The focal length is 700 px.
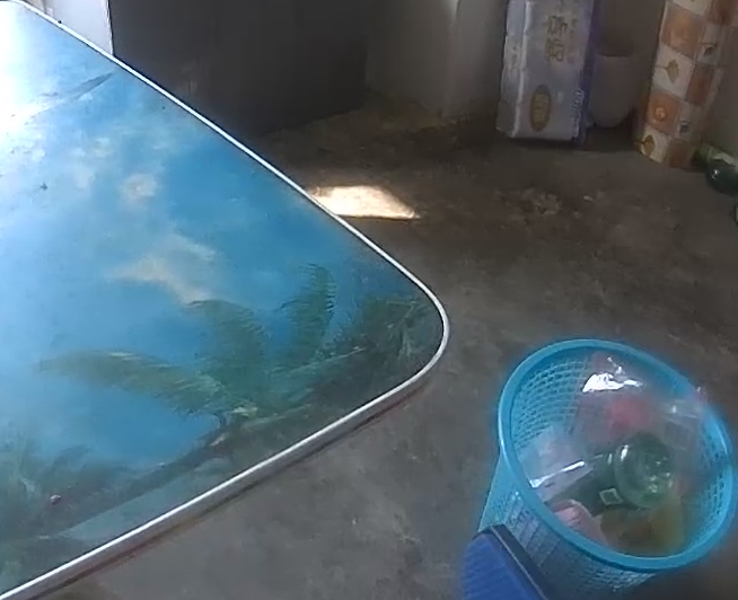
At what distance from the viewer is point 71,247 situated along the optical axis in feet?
0.942

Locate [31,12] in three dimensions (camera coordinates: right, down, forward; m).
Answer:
(-0.285, -0.265, 0.529)

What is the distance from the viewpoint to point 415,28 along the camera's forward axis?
1413 mm

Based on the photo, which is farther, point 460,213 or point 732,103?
point 732,103

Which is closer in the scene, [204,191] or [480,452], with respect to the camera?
[204,191]

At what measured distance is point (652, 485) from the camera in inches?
22.64

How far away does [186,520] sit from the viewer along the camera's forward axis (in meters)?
0.202

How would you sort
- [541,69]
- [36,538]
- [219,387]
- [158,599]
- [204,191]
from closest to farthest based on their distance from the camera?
[36,538], [219,387], [204,191], [158,599], [541,69]

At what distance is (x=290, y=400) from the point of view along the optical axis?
0.242m

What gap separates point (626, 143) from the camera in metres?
1.539

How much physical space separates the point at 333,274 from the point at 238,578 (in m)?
0.480

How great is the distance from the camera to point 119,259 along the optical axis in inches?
11.23

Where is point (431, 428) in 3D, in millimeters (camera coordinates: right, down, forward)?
(80, 154, 842)

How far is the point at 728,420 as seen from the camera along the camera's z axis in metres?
0.926

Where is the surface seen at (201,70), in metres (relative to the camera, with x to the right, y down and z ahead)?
(-0.275, -0.403, 1.136)

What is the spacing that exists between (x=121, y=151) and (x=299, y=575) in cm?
48.9

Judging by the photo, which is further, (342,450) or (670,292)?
(670,292)

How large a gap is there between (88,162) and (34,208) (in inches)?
1.80

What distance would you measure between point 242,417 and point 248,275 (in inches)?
2.96

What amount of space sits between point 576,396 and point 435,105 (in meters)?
0.948

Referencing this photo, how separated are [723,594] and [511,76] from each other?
1.048 metres

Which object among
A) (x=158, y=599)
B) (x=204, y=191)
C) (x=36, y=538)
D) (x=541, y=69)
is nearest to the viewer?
(x=36, y=538)

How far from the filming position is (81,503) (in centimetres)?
19.6
